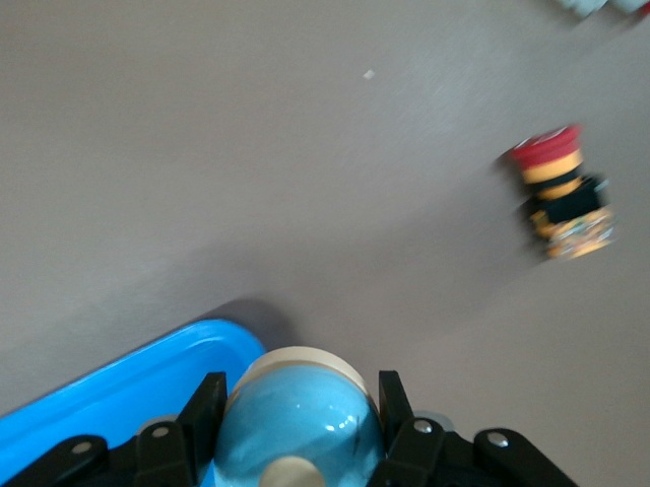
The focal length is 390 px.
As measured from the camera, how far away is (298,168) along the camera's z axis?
27.2cm

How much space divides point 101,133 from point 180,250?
0.099 meters

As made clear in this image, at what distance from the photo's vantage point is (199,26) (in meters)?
0.263

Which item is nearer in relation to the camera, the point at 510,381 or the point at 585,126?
the point at 585,126

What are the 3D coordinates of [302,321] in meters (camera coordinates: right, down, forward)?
(-0.018, 0.055, 0.285)

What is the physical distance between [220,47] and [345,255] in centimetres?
16.5

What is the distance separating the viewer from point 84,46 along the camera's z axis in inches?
10.57

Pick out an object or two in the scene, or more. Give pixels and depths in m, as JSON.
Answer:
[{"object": "blue bell", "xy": [297, 422], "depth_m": 0.124}]

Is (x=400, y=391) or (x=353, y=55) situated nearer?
(x=400, y=391)

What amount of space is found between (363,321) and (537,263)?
12.8 centimetres

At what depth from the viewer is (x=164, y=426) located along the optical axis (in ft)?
0.371

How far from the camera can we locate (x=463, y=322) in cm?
27.9

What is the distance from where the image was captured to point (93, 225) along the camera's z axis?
0.931 ft

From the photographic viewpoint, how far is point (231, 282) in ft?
0.933

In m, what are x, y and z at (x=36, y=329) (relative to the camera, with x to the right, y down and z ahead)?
(-0.222, 0.064, 0.296)

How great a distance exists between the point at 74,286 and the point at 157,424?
226 mm

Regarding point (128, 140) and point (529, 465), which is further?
point (128, 140)

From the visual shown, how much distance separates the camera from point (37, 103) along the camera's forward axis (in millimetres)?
275
